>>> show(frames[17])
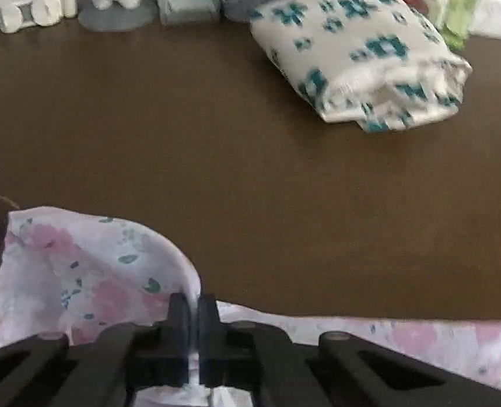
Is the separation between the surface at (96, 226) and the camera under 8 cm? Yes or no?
No.
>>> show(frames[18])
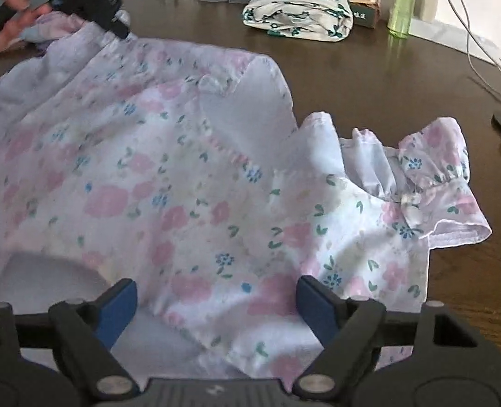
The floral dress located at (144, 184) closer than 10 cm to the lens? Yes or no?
No.
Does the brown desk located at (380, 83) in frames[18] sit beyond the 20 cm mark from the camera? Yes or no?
Yes.
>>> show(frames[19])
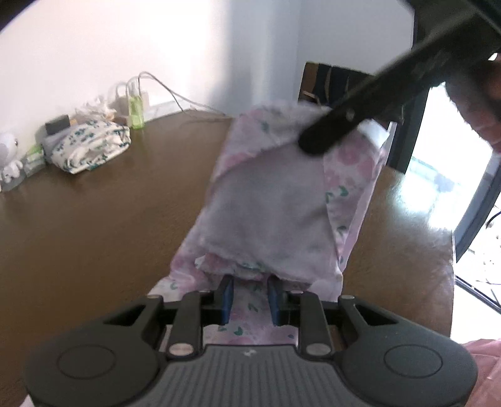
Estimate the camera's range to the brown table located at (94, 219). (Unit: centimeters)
Seen from the camera, the brown table located at (94, 219) lies at a depth of 24.4 cm.
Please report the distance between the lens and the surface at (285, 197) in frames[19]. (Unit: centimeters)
From the lens, the surface at (285, 197) in frames[19] is about 14.3 cm away.
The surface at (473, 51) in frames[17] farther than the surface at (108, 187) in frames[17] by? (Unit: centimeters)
The surface at (473, 51) in frames[17] sits deeper in the scene than the surface at (108, 187) in frames[17], by 17.7 cm.
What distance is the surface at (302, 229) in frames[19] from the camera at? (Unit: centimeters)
From where the picture was taken, the surface at (302, 229) in frames[19] is about 14.3 cm away.
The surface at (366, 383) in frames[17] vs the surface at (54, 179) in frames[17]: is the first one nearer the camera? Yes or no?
Yes.
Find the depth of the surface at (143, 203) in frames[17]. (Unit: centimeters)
The range from the camera to the surface at (143, 203) in frames[17] is 24.6 cm.
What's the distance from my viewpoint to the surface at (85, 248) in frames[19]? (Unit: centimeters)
The surface at (85, 248) in frames[19] appears at a camera distance of 20.7 cm.
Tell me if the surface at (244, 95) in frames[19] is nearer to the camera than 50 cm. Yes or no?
No.
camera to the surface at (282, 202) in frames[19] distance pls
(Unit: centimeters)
From where the picture was taken, the surface at (282, 202) in frames[19] is about 14.3 cm away.
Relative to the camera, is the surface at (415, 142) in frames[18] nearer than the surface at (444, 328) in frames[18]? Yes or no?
No.
